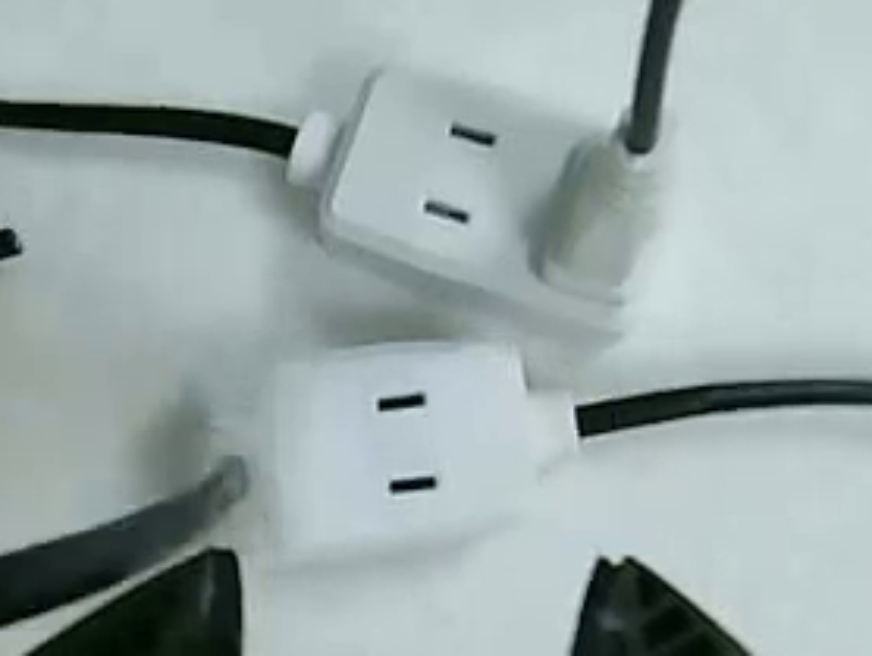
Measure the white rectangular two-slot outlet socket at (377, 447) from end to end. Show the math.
Actual size ~ 4.9 cm
Edge pixels: (259, 464), (576, 420)
Apparent size = sqrt((576 - 259)**2 + (464 - 420)**2) = 320 px
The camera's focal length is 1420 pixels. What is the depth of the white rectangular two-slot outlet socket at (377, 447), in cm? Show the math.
Depth = focal length * actual size / apparent size = 1420 * 4.9 / 320 = 21.7 cm
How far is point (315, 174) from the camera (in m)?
0.22
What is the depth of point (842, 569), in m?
0.21
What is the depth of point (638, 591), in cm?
12.8
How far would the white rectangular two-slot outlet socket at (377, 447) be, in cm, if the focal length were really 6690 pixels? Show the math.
Depth = focal length * actual size / apparent size = 6690 * 4.9 / 320 = 102.4 cm
